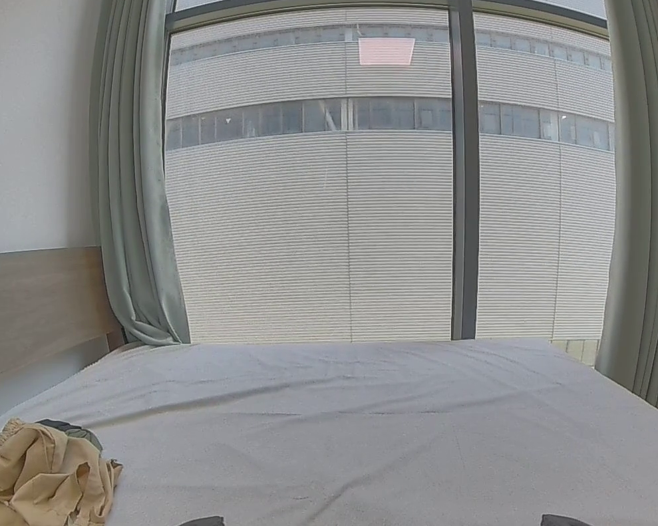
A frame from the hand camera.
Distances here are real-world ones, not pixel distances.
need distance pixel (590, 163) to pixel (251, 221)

approx. 1.59 m

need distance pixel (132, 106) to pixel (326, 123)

approx. 0.89 m

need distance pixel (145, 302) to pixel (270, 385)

approx. 0.87 m

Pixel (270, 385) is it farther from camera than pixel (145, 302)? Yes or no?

no

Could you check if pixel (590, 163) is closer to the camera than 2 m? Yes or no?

yes

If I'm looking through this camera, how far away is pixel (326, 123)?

approx. 1.58 m

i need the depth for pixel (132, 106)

approx. 1.48 m

